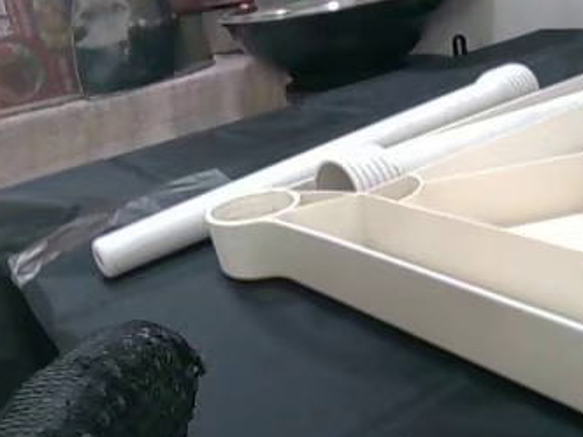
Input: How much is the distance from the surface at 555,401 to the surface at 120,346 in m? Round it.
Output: 0.21 meters
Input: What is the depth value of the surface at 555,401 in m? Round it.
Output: 0.26 meters
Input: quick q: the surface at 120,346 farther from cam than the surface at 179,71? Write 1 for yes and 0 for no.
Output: 0
